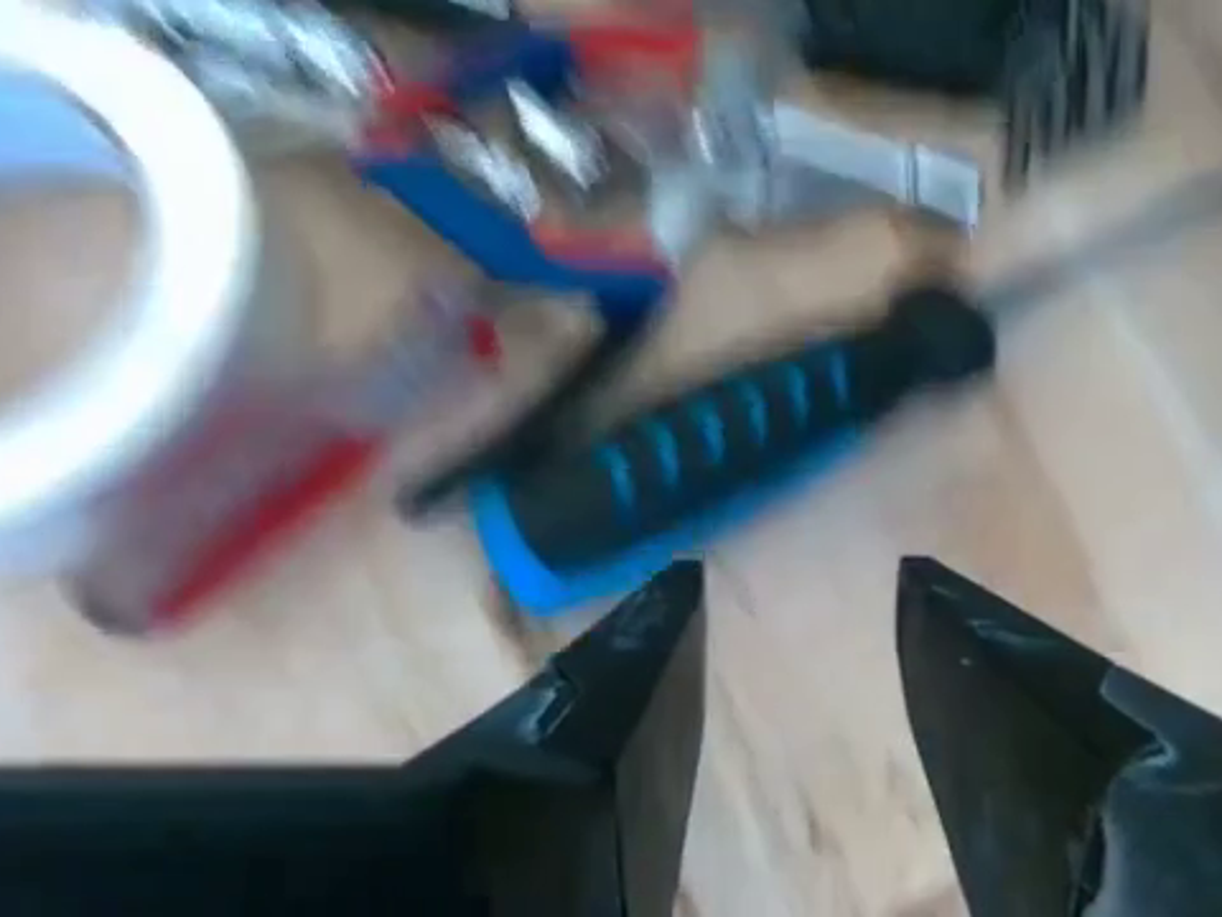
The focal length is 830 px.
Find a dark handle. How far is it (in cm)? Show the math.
Location: (714, 444)
Endpoints: (520, 534), (985, 320)
Size in the image = √((985 - 520)² + (534 - 320)²) = 512 px
Real size ≈ 11.2 cm
Depth = focal length × real size / size in the image = 830 × 11.2 / 512 = 18.2 cm
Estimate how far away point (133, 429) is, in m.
0.15
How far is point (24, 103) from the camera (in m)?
0.17
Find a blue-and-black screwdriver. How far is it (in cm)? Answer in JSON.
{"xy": [589, 518], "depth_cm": 16.1}
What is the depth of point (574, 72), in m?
0.20
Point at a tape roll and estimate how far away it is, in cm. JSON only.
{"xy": [57, 103], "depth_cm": 16.8}
